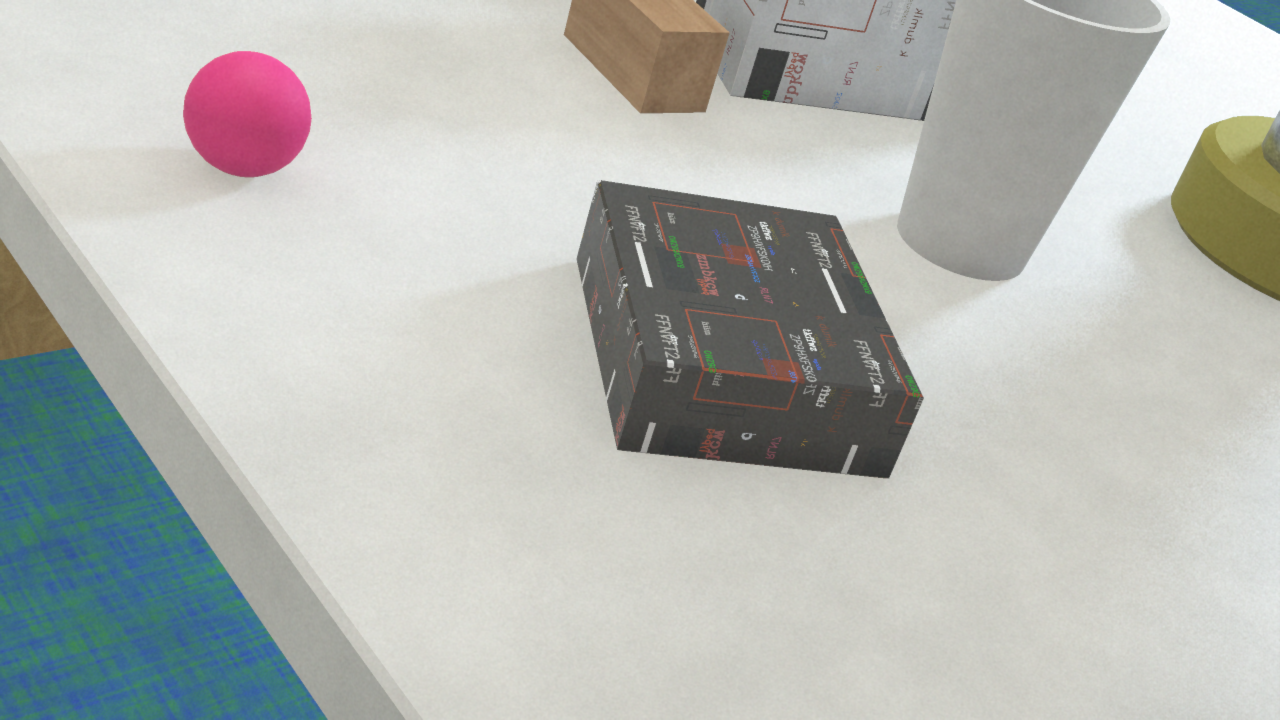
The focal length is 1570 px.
Looking at this photo, what's the depth of the ball at column 247, row 114? [inches] No need to be exact. Answer: 17
Looking at this photo, what's the depth of the block at column 651, row 50? [inches] No need to be exact. Answer: 22
Looking at this photo, what's the depth of the box at column 740, row 334? [inches] No need to be exact. Answer: 16
Looking at this photo, what's the depth of the point at column 978, row 216? [inches] No need to be exact. Answer: 20
Looking at this photo, what's the depth of the point at column 680, row 98? [inches] No need to be exact. Answer: 23
Looking at this photo, what's the depth of the point at column 778, row 12? [inches] No need to be exact. Answer: 23
The point at column 985, row 204 and the point at column 816, row 458: which is further from the camera? Answer: point at column 985, row 204
Is it the point at column 830, row 16 or the point at column 845, row 291 that's farther from the camera? Answer: point at column 830, row 16
